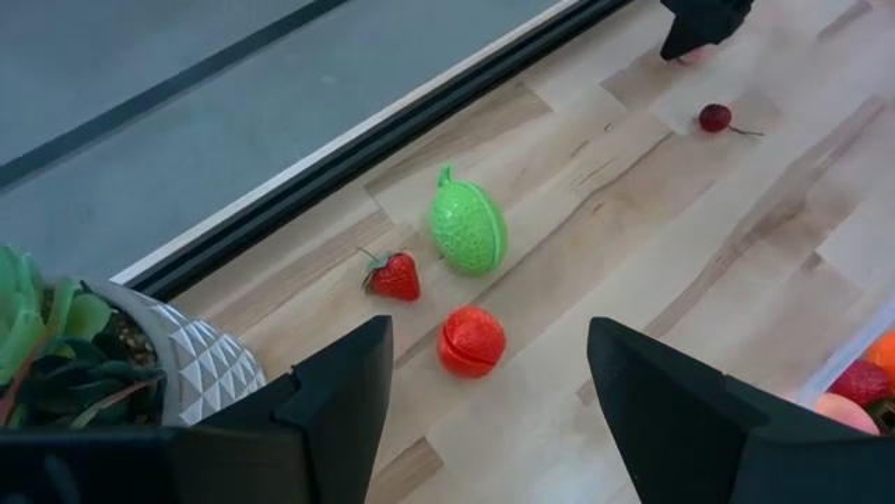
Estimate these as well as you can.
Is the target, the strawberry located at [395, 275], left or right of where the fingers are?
left
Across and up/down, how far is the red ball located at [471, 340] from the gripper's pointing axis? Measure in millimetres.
2 millimetres right, 88 millimetres down
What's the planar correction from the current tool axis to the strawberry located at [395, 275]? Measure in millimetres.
49 millimetres left, 60 millimetres down
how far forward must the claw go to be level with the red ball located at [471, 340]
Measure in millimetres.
147 millimetres
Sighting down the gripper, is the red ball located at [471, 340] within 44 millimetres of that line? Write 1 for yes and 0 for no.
0
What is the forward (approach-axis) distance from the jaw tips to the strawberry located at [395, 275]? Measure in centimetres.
18.5 centimetres
